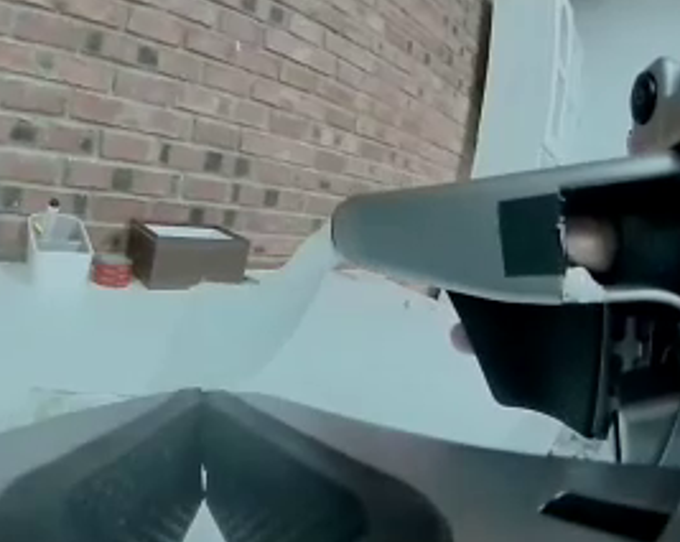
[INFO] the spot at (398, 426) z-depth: 45cm.
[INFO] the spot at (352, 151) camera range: 104cm.
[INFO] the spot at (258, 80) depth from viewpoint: 74cm.
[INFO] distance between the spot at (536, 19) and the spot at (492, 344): 166cm.
